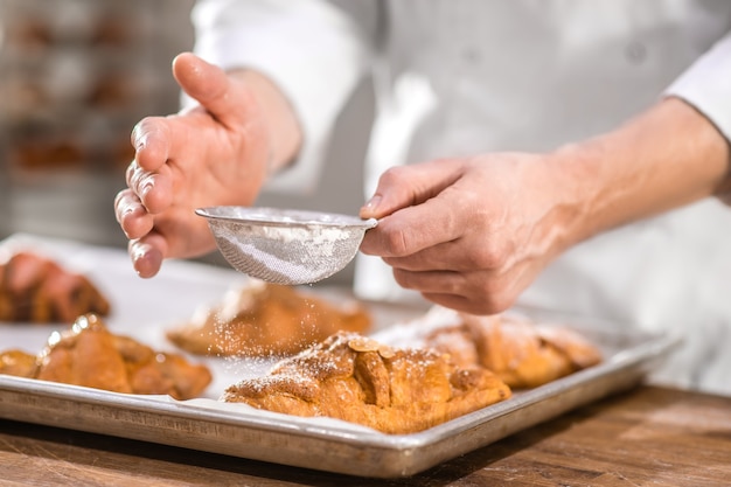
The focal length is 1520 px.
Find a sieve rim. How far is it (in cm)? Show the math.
Position in the image: (282, 215)
Edges: (195, 210), (377, 222)
Apparent size = √((377 - 195)² + (222 - 210)²) = 182 px
True size ≈ 8.9 cm
Distance = focal length · true size / apparent size = 1520 · 8.9 / 182 = 74.3 cm
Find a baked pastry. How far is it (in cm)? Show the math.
Position in the image: (370, 385)
Edges: (230, 385), (508, 388)
Apparent size = √((508 - 230)² + (388 - 385)²) = 278 px
True size ≈ 12.7 cm
Distance = focal length · true size / apparent size = 1520 · 12.7 / 278 = 69.4 cm
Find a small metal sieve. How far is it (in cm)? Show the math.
Position in the image: (286, 242)
Edges: (214, 235), (359, 247)
Apparent size = √((359 - 214)² + (247 - 235)²) = 145 px
True size ≈ 6.7 cm
Distance = focal length · true size / apparent size = 1520 · 6.7 / 145 = 70.2 cm
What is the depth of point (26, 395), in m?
0.693
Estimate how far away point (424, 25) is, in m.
1.046
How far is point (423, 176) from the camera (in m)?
0.731
